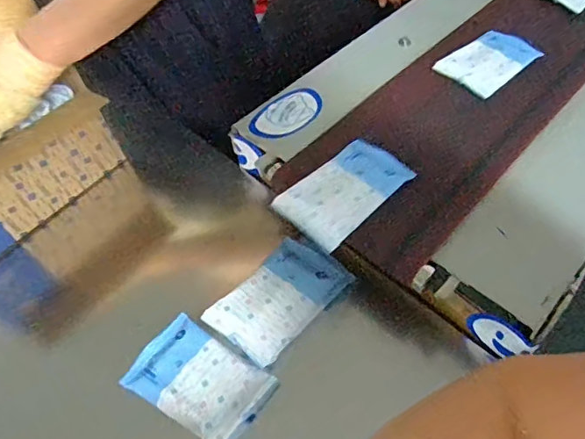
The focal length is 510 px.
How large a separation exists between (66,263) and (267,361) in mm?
360

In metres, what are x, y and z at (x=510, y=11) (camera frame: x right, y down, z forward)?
(0.352, -0.335, 0.758)

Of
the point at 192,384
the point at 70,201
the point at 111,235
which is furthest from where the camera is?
the point at 111,235

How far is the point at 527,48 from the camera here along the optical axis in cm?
64.2

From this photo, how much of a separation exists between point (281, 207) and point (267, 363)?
0.16 metres

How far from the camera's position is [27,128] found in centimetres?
62.0

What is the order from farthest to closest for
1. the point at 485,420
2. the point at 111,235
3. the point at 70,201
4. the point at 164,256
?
the point at 164,256 > the point at 111,235 > the point at 70,201 > the point at 485,420

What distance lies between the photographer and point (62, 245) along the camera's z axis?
2.359ft

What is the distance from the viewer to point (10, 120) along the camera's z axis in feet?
1.81

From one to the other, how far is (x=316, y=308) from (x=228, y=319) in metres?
0.09

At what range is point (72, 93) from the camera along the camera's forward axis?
0.63 meters

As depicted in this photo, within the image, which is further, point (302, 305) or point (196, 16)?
point (196, 16)

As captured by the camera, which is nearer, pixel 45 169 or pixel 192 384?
pixel 192 384

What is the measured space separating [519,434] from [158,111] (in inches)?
26.24

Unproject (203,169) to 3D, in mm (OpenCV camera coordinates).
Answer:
(-136, -80, 839)

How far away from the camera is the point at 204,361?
0.53 meters

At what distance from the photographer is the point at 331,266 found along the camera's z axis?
56.5 cm

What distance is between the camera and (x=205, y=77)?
0.79 metres

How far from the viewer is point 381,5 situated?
97.0cm

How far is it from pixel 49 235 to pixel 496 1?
740 mm

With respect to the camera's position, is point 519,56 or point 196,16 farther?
point 196,16

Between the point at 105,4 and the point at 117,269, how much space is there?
41.7 centimetres

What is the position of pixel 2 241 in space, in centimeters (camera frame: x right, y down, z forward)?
(-32.9, 2.3, 65.2)
